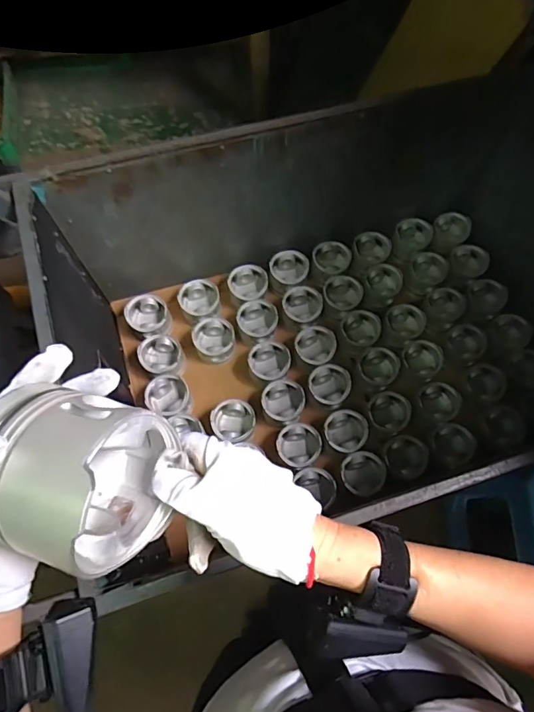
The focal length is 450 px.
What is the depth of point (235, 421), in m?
1.061
